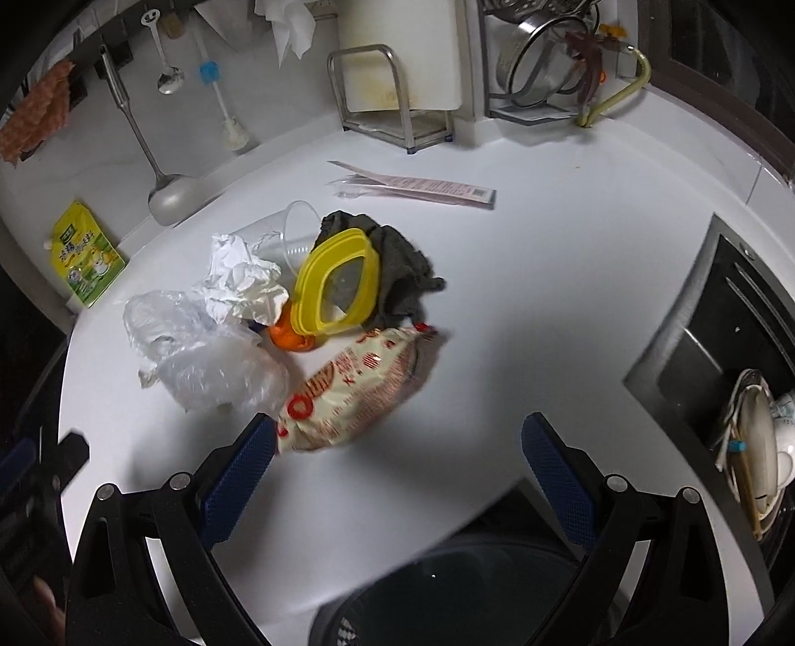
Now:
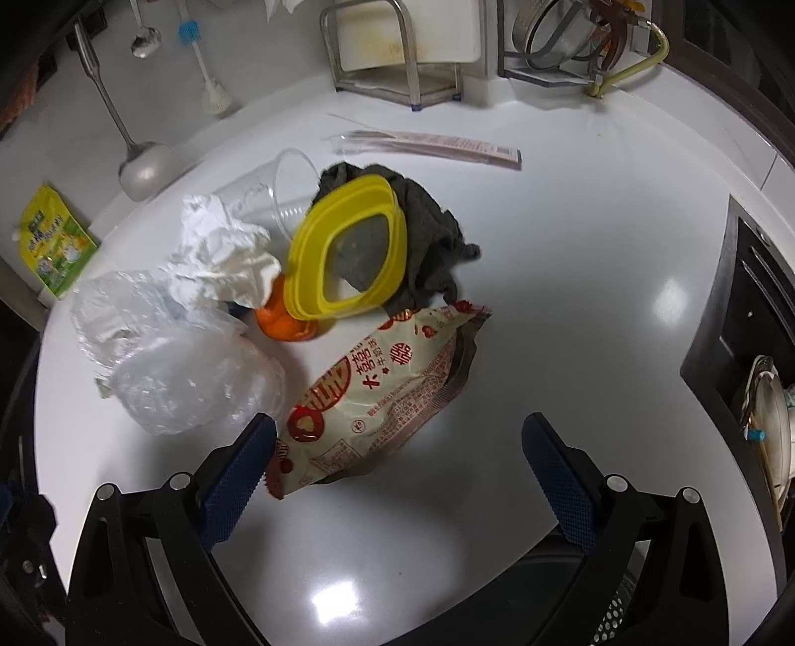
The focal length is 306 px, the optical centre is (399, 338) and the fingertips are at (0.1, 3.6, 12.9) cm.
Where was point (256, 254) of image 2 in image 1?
[270, 285]
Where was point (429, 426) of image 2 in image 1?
[392, 414]
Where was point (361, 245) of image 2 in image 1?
[348, 280]
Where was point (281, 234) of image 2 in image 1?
[289, 269]
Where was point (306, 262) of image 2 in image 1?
[308, 291]
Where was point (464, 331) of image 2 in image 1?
[419, 346]
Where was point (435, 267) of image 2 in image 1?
[402, 297]
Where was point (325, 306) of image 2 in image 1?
[320, 325]
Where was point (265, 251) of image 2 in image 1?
[277, 283]
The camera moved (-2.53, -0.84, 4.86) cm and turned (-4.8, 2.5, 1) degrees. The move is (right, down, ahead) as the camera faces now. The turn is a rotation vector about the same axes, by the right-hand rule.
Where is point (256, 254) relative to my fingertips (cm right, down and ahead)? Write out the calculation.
In image 1: (270, 285)
Lens distortion: too large to triangulate
Depth by eye ≈ 14.0 cm
Right of the camera ≈ -7.3 cm
Down from the camera ≈ -4.3 cm
Offset = (right, down, depth) − fingertips = (-7.3, -4.3, 14.0) − (0.1, 3.6, 12.9) = (-7.4, -7.9, 1.1) cm
Between the fingers? no
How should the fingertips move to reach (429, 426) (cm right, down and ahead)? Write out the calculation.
In image 1: (392, 414)
Lens distortion: small
With the camera's turn undone = (392, 414) rotated by (4.8, -2.5, -1) degrees = (380, 388)
Disparity in x = 380 − 429 = -49 px
Pixels from centre = 380 − 399 = -19 px
Depth = (focal length × move right − pixels from centre × move ahead) / disparity = (306 × (-2.53) − (-19) × 4.86) / (-49) = (-774.18 − (-92.34)) / (-49) = -681.84 / (-49) = 13.9 cm
Right of the camera = (x − centre x) × depth / focal length = (429 − 399) × 13.9 / 306 = 1.4 cm
Down from the camera = (y − centre y) × depth / focal length = (426 − 338) × 13.9 / 306 = 4.0 cm
Offset = (right, down, depth) − fingertips = (1.4, 4.0, 13.9) − (0.1, 3.6, 12.9) = (1.3, 0.4, 1.0) cm
Between the fingers? maybe
